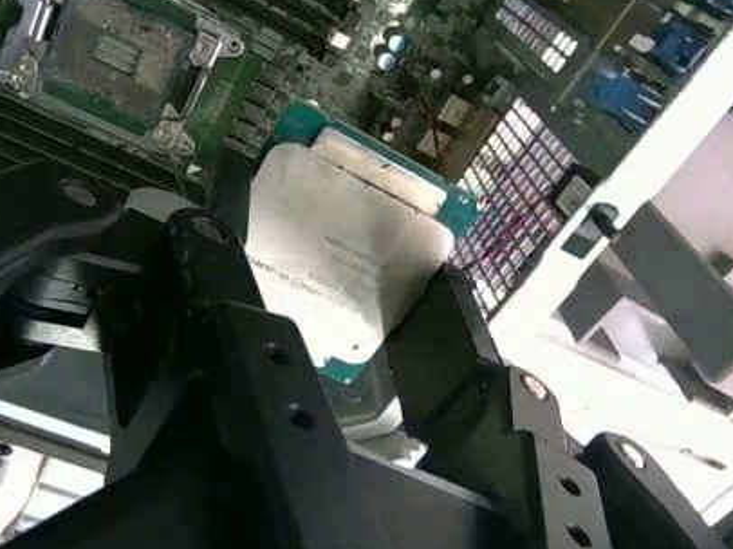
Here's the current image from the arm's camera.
pixel column 233, row 405 / the cpu at pixel column 345, row 253 distance: 7.4 cm
the cpu at pixel column 345, row 253 depth value: 14.9 cm
range to pixel column 620, row 165: 21.8 cm
camera depth of pixel column 630, row 56: 24.4 cm
true distance pixel column 320, row 338 to pixel column 208, row 418: 7.4 cm
pixel column 233, row 405 vs pixel column 320, row 338 farther: pixel column 320, row 338
